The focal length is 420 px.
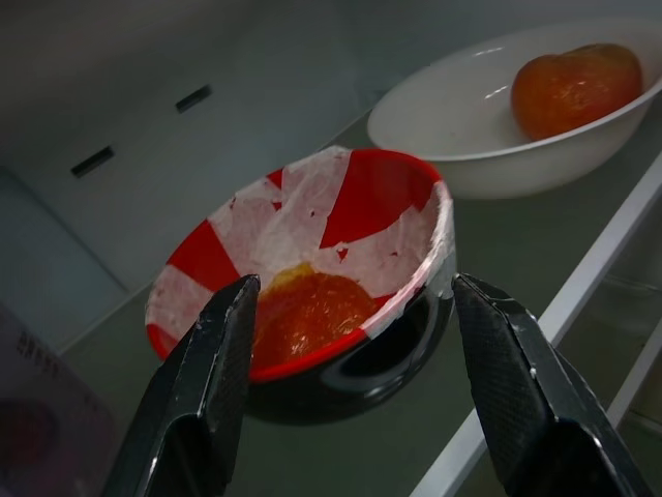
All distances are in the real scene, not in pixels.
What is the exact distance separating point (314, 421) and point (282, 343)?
0.158 feet

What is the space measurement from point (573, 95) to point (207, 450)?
0.237m

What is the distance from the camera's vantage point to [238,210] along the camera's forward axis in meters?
0.226

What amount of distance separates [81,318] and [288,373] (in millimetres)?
302

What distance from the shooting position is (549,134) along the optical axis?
0.764ft

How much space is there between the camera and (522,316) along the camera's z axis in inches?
3.22

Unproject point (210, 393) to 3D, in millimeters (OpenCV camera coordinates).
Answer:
(-21, 24, 69)

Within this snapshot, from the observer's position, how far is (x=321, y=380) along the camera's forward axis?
0.430 ft

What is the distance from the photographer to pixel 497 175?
22.0 centimetres

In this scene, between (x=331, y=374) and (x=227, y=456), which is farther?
(x=331, y=374)

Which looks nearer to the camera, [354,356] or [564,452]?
[564,452]

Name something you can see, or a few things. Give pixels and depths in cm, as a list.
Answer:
- red-and-white bowl (378, 197): 21.4 cm

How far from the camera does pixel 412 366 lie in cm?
14.7

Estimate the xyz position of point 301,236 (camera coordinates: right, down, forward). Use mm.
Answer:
(-19, -6, 232)

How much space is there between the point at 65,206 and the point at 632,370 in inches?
17.66

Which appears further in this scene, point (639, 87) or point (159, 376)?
point (639, 87)

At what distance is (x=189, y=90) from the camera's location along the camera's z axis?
1.175 ft

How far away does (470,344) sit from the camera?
3.83 inches
